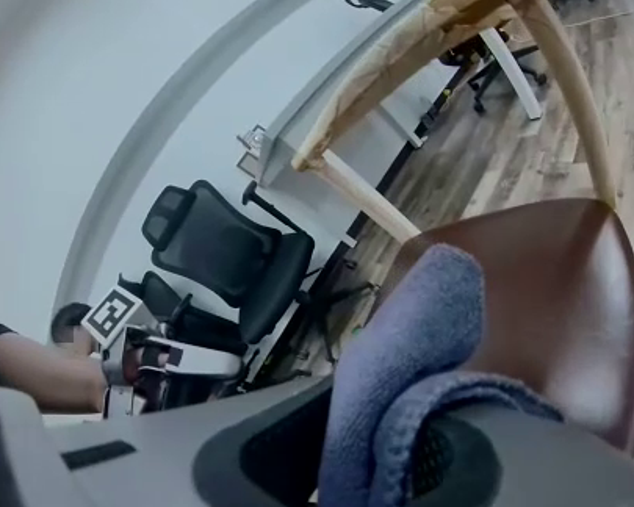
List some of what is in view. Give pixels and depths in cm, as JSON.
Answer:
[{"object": "blue cloth", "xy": [406, 335], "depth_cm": 6.9}]

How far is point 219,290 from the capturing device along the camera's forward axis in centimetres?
127.2

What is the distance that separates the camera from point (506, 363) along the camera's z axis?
6.86 inches

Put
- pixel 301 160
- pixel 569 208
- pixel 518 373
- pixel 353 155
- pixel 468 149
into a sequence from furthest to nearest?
pixel 353 155
pixel 468 149
pixel 301 160
pixel 569 208
pixel 518 373

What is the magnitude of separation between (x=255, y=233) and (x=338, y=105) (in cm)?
108.6

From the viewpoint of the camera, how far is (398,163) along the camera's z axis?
5.340ft

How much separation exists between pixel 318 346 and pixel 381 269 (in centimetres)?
55.4

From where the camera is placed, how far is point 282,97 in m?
1.360

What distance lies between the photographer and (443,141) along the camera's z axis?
133.8cm

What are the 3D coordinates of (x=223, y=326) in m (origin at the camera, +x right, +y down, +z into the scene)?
(-0.455, 0.341, 1.094)

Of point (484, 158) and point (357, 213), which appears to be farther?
point (357, 213)

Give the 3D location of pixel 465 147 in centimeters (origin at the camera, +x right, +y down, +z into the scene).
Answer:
(81.0, -60.9, 111.0)

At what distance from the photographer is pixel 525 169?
697 millimetres

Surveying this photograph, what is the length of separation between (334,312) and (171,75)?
5.273ft

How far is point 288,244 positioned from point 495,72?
163.7 cm

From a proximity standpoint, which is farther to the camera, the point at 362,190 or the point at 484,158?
the point at 484,158

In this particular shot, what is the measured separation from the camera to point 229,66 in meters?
1.242

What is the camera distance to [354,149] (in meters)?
1.534
